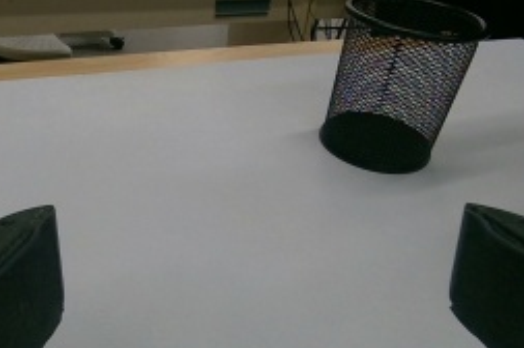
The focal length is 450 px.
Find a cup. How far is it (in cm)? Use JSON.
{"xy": [413, 36], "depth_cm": 26.0}
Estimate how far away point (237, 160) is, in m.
0.313
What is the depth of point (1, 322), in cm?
7.1
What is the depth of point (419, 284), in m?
0.229
